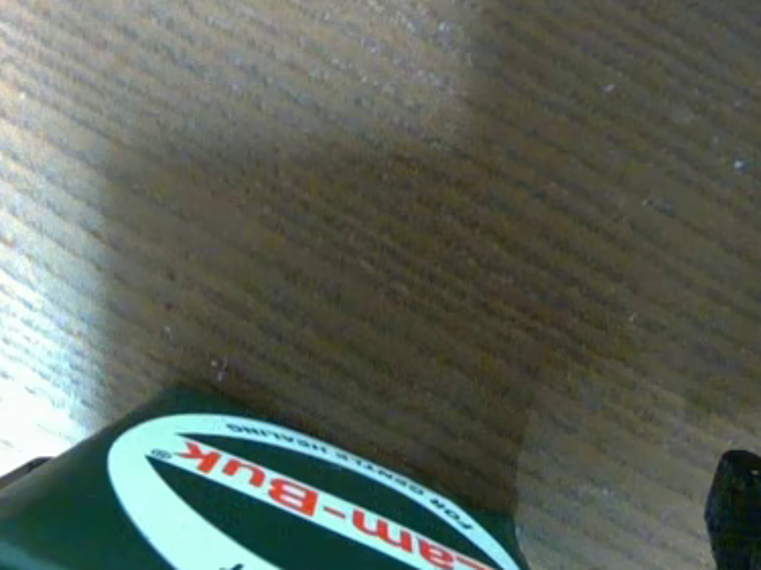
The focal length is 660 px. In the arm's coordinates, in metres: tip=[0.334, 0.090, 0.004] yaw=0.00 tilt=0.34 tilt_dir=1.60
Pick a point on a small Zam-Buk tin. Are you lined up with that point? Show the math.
Small Zam-Buk tin: pixel (295, 520)
Going straight down, the gripper lands at: (371, 490)
Gap right in the picture ≈ -0.009 m
Gap up in the picture ≈ 0.004 m
Picture right, in the arm's axes = (cos(yaw), sin(yaw)) = (cos(0.00), sin(0.00)) = (1.000, 0.000)
Picture up, in the arm's axes = (-sin(yaw), cos(yaw)) = (0.000, 1.000)
Move = gap right · picture right + gap up · picture up = -0.009 · (1.000, 0.000) + 0.004 · (0.000, 1.000) = (-0.009, 0.004) m
Goal = tip + move = (0.334, 0.090) + (-0.009, 0.004) = (0.325, 0.094) m
Length of the move = √((-0.009)² + 0.004²) = 0.010 m
Lined up (within 0.02 m)? 0.010 < 0.02, so yes
